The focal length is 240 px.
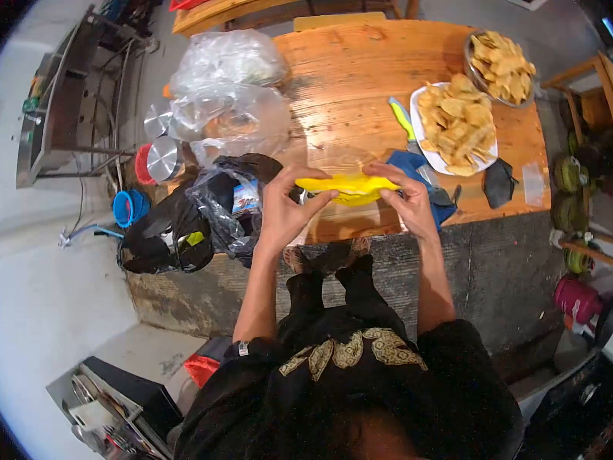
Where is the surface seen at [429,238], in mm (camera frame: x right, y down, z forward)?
(190, 13, 331)

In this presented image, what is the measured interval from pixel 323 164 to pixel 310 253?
2.621 ft

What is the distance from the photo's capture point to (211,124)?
21.58 inches

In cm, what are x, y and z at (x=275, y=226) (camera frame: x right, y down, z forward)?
(-4.0, -0.5, 30.2)

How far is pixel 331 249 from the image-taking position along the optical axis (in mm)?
1284

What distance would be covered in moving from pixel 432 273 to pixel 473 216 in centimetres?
26.6

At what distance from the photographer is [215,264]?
1.413 m

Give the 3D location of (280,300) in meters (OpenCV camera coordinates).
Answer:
(-0.171, 0.463, 1.489)

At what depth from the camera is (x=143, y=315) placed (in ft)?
5.401

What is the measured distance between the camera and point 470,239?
1156 millimetres

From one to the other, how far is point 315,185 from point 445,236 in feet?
3.888

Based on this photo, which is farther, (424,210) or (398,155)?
(398,155)

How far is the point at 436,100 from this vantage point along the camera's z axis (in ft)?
1.346

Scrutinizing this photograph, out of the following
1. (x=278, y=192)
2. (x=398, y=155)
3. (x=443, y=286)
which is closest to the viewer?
(x=278, y=192)

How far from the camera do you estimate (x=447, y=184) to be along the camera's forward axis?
481 mm

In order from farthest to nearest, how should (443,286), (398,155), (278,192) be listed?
1. (398,155)
2. (443,286)
3. (278,192)

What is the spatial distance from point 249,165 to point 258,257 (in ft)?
0.525

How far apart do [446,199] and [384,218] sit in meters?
0.161

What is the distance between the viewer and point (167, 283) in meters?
1.580

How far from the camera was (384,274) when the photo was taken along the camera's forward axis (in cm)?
127.3

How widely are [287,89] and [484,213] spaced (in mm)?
591

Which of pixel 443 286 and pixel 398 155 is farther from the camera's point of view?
pixel 398 155
